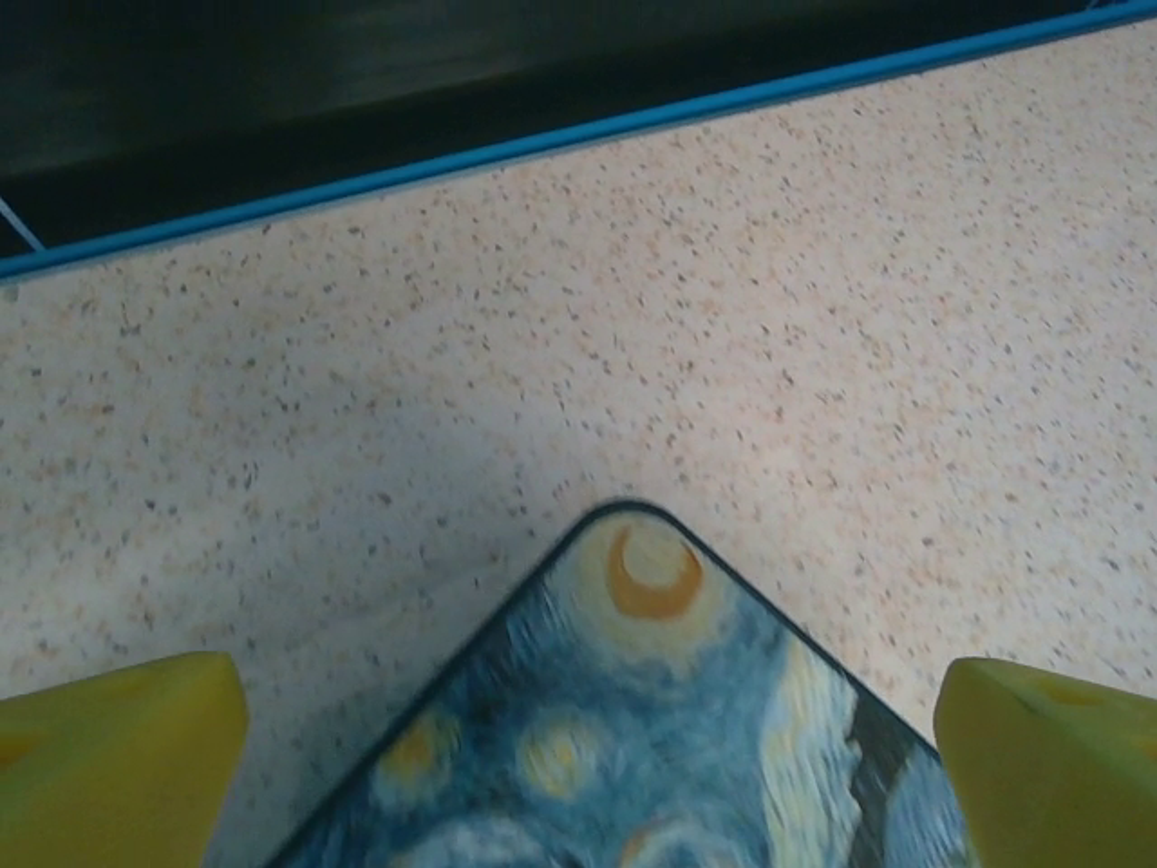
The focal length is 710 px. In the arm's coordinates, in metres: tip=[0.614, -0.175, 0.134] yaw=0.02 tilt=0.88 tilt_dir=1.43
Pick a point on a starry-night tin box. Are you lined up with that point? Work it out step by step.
Starry-night tin box: at (635, 722)
Where the gripper would land if lowered straight down: (549, 700)
Offset right in the picture ≈ 0.017 m
Offset up in the picture ≈ -0.003 m
Picture right, in the arm's axes = (cos(yaw), sin(yaw)) = (cos(0.02), sin(0.02)) = (1.000, 0.020)
Picture up, in the arm's axes = (-sin(yaw), cos(yaw)) = (-0.020, 1.000)
Move = offset right · picture right + offset up · picture up = 0.017 · (1.000, 0.020) + (-0.003) · (-0.020, 1.000) = (0.017, -0.003) m
New position = tip + move = (0.614, -0.175) + (0.017, -0.003) = (0.631, -0.178) m
Distance to move = √(0.017² + (-0.003)²) = 0.017 m
Lined up (within 0.02 m)? 0.017 < 0.02, so yes
